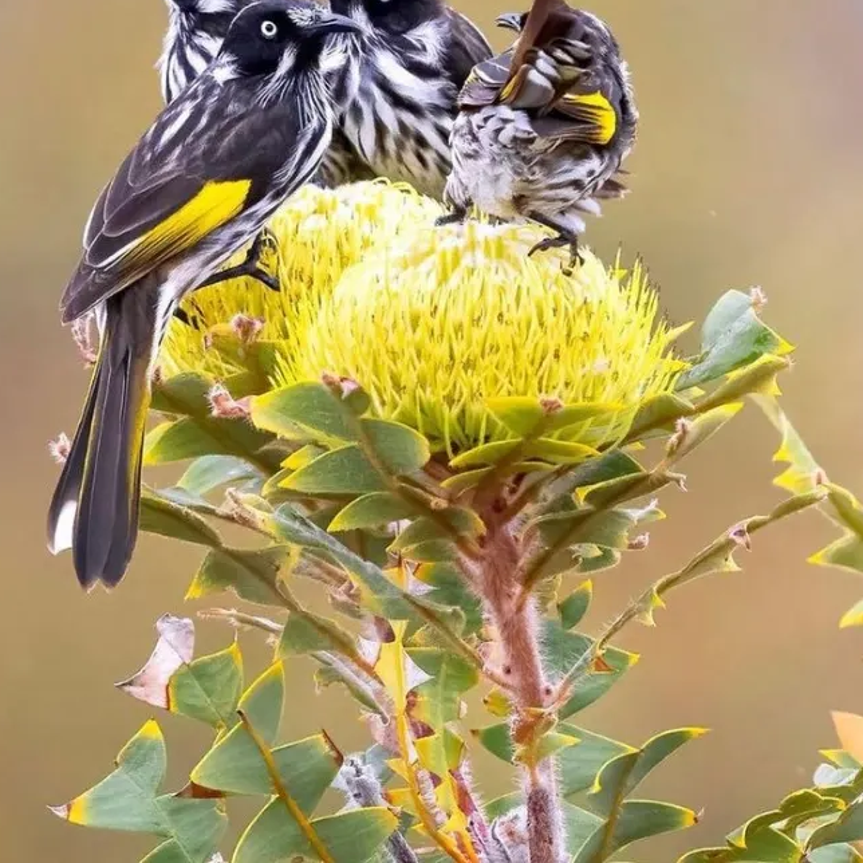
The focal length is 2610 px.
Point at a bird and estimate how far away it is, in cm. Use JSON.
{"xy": [185, 245], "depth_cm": 69.6}
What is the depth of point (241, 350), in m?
0.604
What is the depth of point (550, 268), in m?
0.573
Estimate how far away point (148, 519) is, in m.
0.583
